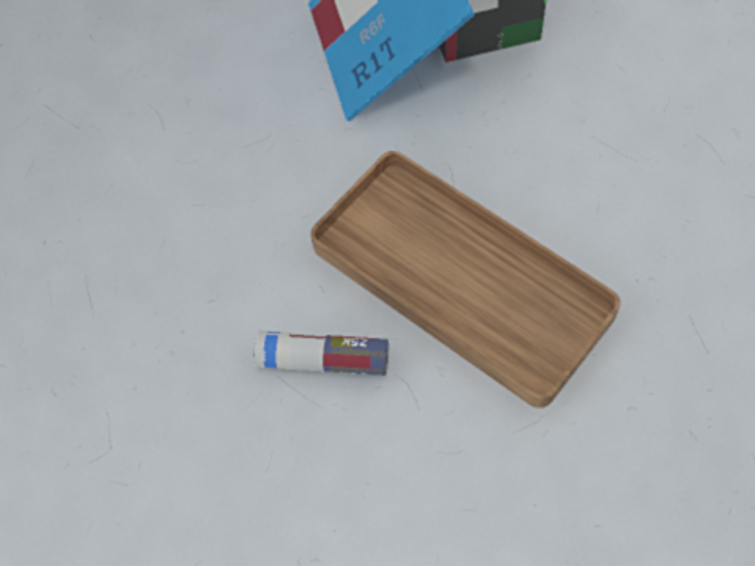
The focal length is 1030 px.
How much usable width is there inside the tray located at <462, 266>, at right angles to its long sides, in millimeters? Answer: 68
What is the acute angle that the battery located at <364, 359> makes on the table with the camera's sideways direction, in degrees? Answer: 6
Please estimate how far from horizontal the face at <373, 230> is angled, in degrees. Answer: 0
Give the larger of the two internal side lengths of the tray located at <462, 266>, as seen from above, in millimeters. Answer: 150
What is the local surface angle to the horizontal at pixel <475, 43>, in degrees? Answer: 90
